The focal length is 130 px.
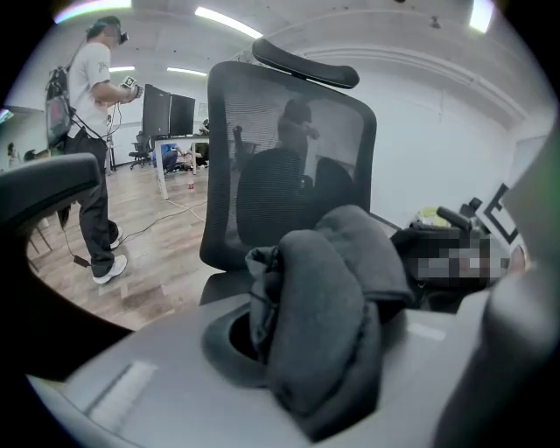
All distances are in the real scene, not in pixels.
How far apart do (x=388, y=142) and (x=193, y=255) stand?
3045mm

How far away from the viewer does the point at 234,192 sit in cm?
25.4

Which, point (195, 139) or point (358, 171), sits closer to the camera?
point (358, 171)

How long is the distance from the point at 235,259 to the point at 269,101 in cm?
39.3

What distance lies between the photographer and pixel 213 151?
23.0cm

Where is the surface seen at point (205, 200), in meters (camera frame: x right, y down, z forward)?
(-0.981, -0.283, 1.528)

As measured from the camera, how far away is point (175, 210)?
1.223 meters

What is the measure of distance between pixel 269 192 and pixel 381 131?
270.5 centimetres

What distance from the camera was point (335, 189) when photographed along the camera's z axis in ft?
1.102

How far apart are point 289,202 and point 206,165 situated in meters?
3.652

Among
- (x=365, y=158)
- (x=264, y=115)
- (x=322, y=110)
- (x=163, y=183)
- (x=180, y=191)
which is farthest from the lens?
(x=180, y=191)

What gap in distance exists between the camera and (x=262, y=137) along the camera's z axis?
25.8 centimetres

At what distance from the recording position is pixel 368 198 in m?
0.361

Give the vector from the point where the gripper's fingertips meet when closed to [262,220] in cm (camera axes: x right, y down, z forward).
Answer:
(-5.1, -6.0, 17.9)

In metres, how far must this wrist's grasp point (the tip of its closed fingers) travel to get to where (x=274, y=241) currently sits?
0.206

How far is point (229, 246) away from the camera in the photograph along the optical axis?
0.283 m

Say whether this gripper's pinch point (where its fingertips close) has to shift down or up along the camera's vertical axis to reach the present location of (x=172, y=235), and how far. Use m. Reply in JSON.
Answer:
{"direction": "down", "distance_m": 0.054}

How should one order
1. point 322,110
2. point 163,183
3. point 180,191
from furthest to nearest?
point 180,191 → point 163,183 → point 322,110

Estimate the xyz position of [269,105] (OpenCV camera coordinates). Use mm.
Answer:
(-32, -280, 251)

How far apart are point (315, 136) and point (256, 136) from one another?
15.0 centimetres

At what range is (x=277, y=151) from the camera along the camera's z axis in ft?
0.895

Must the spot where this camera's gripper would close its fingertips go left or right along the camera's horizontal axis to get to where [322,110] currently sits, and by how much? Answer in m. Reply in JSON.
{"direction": "right", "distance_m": 0.104}

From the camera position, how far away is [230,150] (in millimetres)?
240

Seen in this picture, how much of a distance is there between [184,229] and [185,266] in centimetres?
43.5

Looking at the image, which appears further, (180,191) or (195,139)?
(180,191)

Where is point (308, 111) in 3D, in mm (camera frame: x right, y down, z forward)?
(69, -294, 284)

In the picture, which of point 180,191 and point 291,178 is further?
point 180,191
